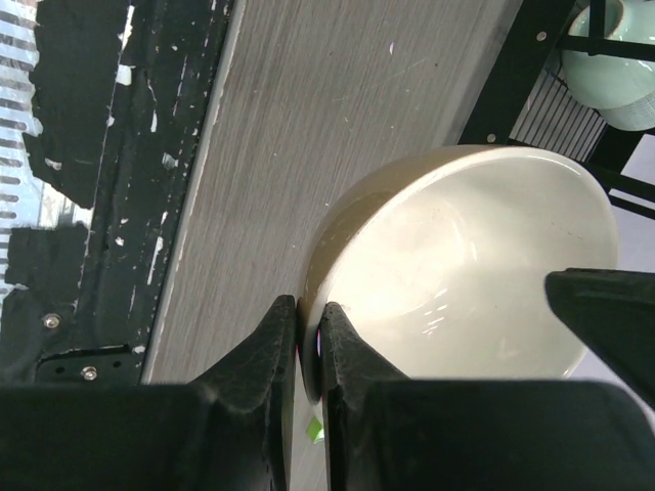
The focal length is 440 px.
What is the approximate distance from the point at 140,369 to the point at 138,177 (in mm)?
172

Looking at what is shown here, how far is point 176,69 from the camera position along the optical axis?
0.931ft

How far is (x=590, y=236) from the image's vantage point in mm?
153

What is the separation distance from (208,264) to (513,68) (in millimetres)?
331

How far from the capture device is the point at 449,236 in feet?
0.601

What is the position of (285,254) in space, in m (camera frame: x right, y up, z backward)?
(-0.039, -0.008, -0.410)

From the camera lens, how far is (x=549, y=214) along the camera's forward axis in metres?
0.158

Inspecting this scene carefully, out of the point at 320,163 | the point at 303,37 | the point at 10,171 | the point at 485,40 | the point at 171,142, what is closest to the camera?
the point at 10,171

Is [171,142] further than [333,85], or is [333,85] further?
[333,85]

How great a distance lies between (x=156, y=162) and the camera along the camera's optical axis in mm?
303

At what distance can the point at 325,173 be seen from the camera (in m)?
0.396

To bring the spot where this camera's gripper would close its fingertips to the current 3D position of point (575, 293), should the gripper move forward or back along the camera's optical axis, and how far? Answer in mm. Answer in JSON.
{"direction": "back", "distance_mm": 20}

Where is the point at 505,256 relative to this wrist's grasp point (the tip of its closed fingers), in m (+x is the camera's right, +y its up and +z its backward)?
(0.079, 0.016, -0.034)

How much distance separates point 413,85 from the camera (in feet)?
1.344

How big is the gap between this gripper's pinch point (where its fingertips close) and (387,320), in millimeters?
51

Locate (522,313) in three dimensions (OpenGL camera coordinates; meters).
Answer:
(0.080, -0.028, -0.182)

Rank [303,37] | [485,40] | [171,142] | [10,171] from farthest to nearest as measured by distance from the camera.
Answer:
[485,40]
[303,37]
[171,142]
[10,171]

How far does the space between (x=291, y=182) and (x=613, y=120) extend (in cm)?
43.3

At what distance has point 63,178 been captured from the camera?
0.271 m

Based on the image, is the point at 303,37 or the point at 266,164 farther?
the point at 266,164

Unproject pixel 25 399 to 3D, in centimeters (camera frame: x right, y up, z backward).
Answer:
(-2.3, -1.2, -3.3)

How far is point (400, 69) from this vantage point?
0.393m

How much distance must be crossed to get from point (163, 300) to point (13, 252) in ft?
0.372

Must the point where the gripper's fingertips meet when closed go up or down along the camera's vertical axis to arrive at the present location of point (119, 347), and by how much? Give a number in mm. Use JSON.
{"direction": "down", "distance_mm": 62}

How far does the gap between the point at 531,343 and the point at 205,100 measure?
25.1 centimetres

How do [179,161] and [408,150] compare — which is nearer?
[179,161]

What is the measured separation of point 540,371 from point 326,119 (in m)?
0.264
